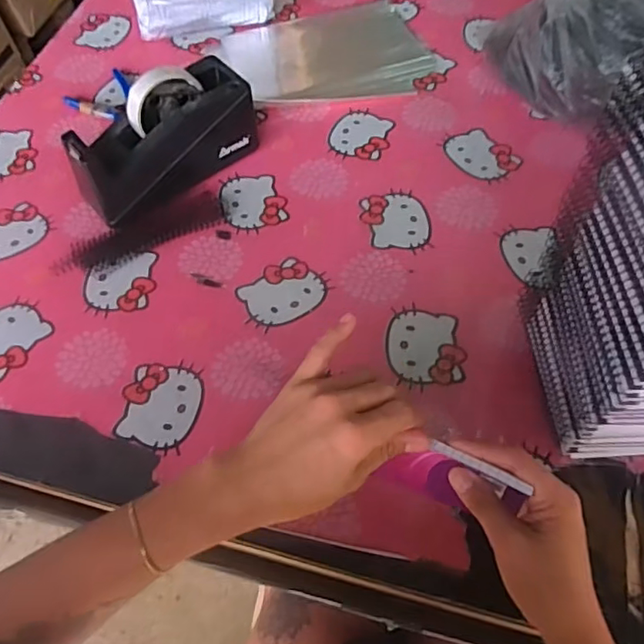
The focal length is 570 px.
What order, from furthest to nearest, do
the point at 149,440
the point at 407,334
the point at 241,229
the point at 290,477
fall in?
the point at 241,229, the point at 407,334, the point at 149,440, the point at 290,477

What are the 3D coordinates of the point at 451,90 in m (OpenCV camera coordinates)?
(0.169, -0.304, 0.744)

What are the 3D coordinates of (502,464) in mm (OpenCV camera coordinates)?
(117, 93, 368)

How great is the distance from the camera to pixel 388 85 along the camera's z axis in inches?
29.66

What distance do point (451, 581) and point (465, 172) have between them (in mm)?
449

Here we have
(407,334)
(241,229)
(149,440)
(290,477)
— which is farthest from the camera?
(241,229)

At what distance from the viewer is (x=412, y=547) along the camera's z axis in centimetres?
45.4

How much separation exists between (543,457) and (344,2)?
0.724 meters

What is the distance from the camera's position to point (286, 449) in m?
0.351

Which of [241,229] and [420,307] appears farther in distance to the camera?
[241,229]

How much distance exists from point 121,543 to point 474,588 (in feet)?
0.875

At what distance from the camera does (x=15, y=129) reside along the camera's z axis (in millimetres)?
725

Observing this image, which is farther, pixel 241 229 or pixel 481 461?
pixel 241 229

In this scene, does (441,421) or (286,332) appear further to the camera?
(286,332)

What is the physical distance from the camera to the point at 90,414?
51.5 centimetres

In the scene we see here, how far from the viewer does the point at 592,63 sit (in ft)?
1.987

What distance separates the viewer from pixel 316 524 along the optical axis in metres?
0.461

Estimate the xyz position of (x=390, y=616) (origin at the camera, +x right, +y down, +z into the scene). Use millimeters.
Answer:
(56, 241, 463)

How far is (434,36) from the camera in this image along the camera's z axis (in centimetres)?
80.4

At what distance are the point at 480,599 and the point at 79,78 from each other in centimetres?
78.8

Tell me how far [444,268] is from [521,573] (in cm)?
32.1

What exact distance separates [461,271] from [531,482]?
28.0 cm

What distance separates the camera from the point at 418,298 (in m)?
0.577
